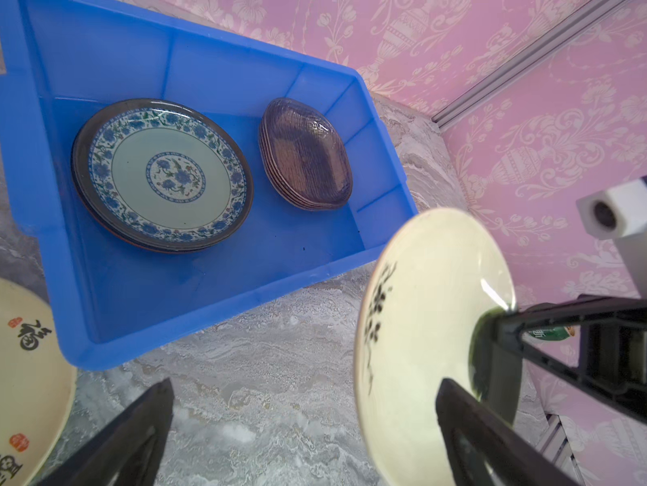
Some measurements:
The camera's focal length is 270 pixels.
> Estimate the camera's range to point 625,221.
Point 625,221 has a depth from the camera of 19.4 centimetres.
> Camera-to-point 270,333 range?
In this image, the depth of point 270,333 is roughly 29.5 centimetres.
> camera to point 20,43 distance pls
From where the picture was taken, point 20,43 is about 15.1 centimetres away.
